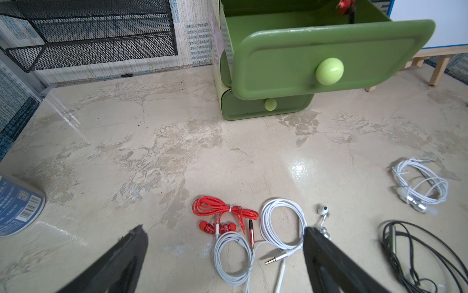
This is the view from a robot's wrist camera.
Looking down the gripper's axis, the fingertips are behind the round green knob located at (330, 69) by 10.6 centimetres.
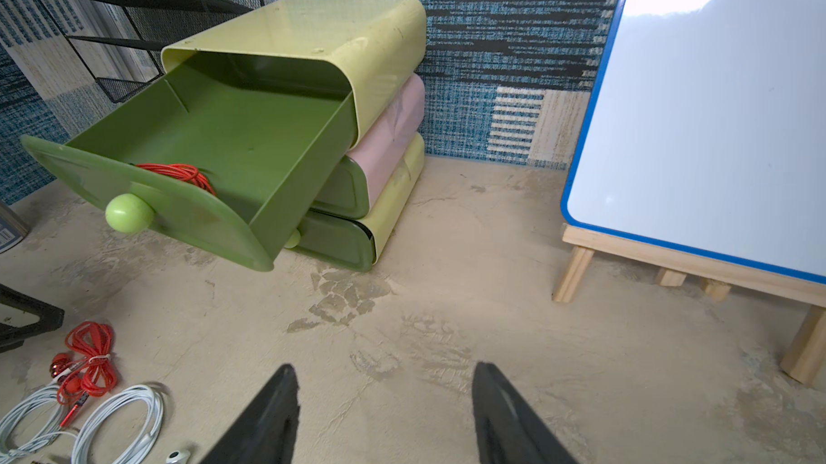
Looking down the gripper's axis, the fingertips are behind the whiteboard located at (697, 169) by 16.8 centimetres.
